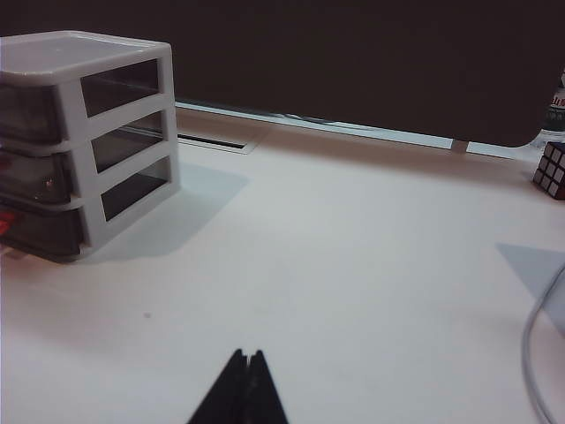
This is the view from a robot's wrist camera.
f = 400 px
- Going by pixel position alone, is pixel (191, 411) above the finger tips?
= no
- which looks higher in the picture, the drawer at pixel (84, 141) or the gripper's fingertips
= the drawer at pixel (84, 141)
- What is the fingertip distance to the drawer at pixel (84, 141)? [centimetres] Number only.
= 28.2
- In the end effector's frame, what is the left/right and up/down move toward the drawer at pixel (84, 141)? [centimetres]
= 15.5 left, then 3.7 down
